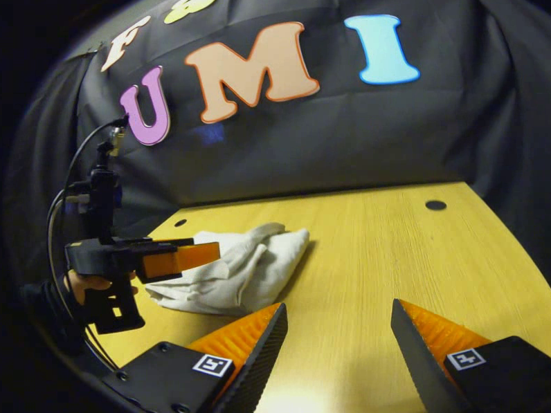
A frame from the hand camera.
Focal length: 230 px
is the spot at pixel (307, 325) behind the table at (376, 250) depth-wise
(yes/no)
no
Give me the range from the camera to the trousers at (237, 264). Report lengths in cm. Number only.
35.7
Work out how far the spot at pixel (212, 364) is from the camera's viewpoint. Report lengths in cm. Number only.
7.0
i need the depth for the spot at pixel (492, 157)
Report lengths in cm. Number only.
39.7
